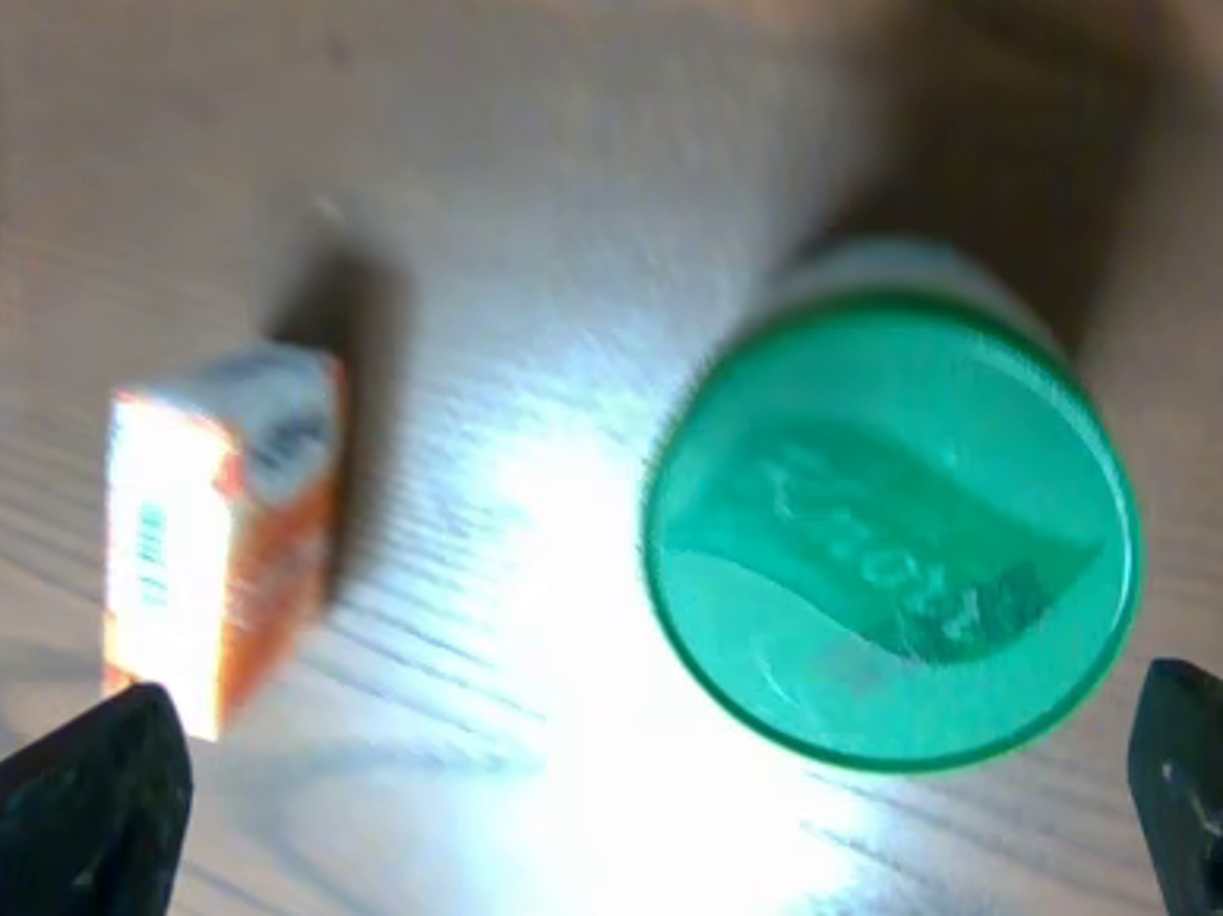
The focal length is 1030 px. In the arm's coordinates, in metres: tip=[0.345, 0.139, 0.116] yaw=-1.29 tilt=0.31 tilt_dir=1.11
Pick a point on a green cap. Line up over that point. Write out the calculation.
Green cap: at (889, 538)
Where the gripper would land: (720, 563)
Error right in the image ≈ 0.023 m
Error up in the image ≈ 0.006 m
Image right, in the arm's axes = (cos(yaw), sin(yaw)) = (cos(-1.29), sin(-1.29)) = (0.277, -0.961)
Image up, in the arm's axes = (-sin(yaw), cos(yaw)) = (0.961, 0.277)
Move = error right × image right + error up × image up = 0.023 × (0.277, -0.961) + 0.006 × (0.961, 0.277) = (0.012, -0.020) m
Target = tip + move = (0.345, 0.139) + (0.012, -0.020) = (0.357, 0.119) m
Length of the move = √(0.012² + (-0.020)²) = 0.023 m
Lined up before the move (within 0.02 m)? 0.023 ≥ 0.02, so no
